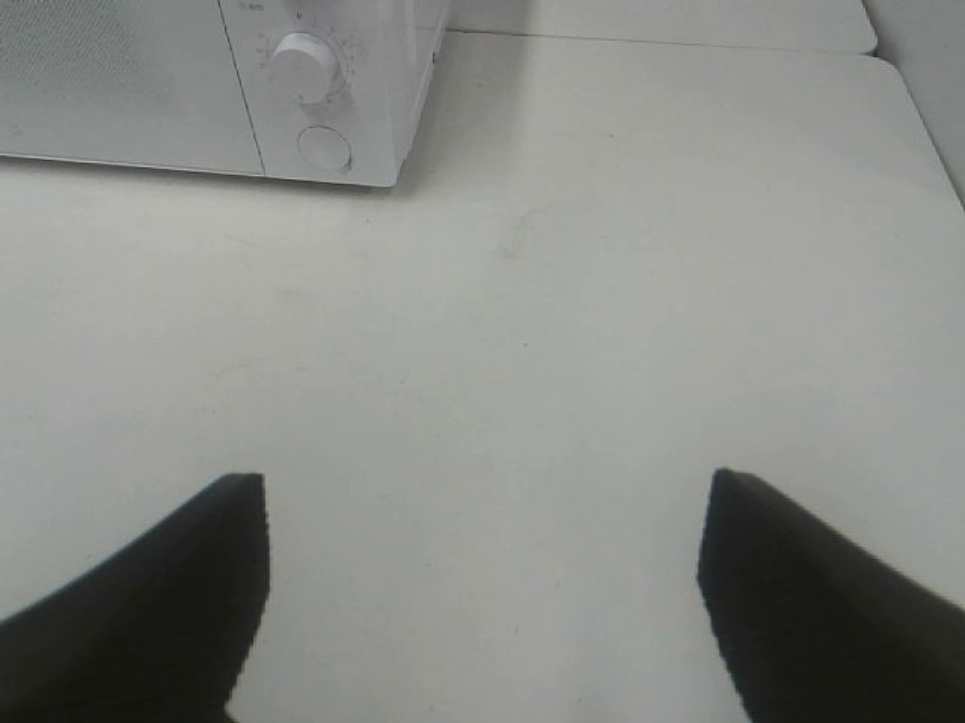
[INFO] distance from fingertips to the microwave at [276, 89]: 0.418 metres.
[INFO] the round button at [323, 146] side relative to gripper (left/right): Left.
